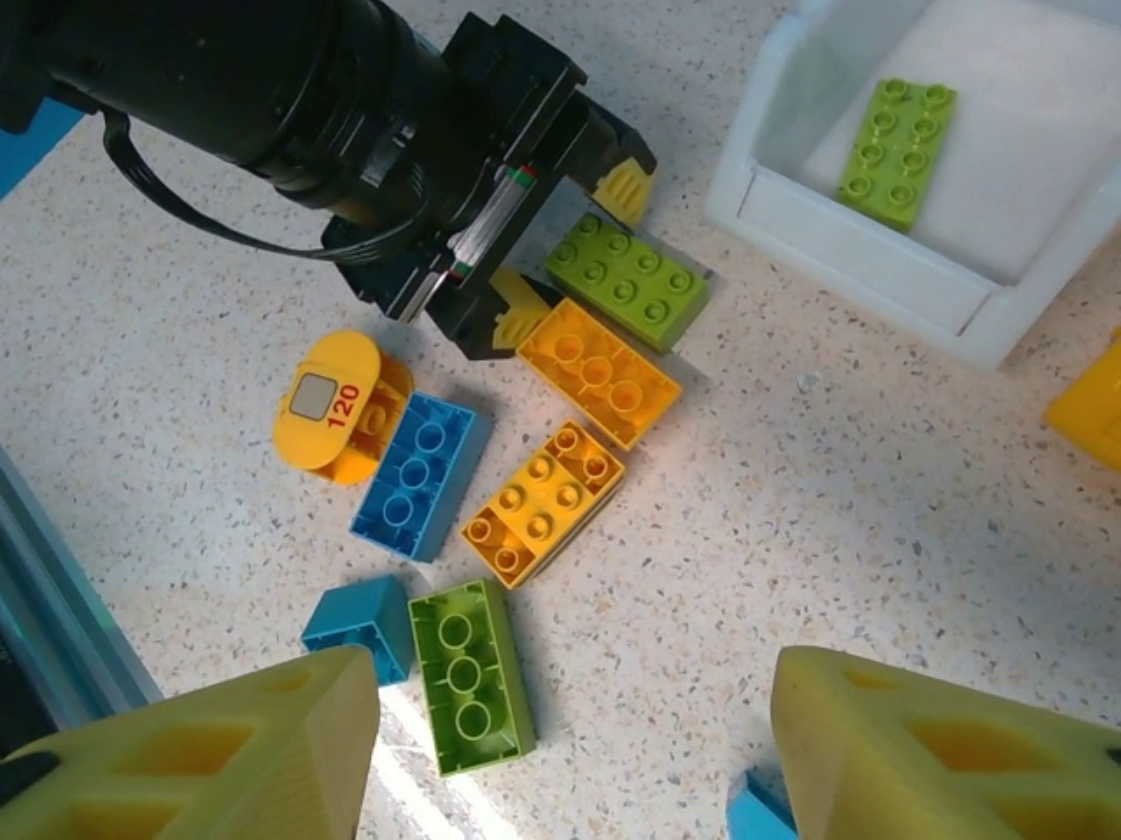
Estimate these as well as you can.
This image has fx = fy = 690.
<question>Which side of the orange brick at (x=596, y=371) needs a block so the blue brick at (x=415, y=475) can't slide sideways into it, right or left, from the camera's view?</question>
<answer>Left.</answer>
<question>If the photo were flipped upside down, which of the blue brick at (x=415, y=475) or the short green brick at (x=470, y=676) would end up nearer the top edge?</question>
<answer>The short green brick.</answer>
<question>A point further along the ray from the blue brick at (x=415, y=475) past the orange brick at (x=596, y=371) lies on which side of the orange brick at (x=596, y=371), right or left?</question>
<answer>Right.</answer>
